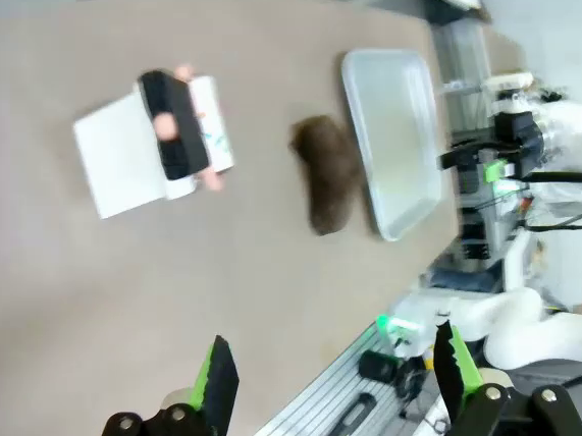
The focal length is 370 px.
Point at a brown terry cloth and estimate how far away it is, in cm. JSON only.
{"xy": [327, 153], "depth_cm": 51.4}
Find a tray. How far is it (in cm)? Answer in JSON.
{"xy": [388, 88], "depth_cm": 70.6}
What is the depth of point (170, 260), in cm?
39.1
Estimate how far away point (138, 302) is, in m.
0.361
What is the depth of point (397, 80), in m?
0.729
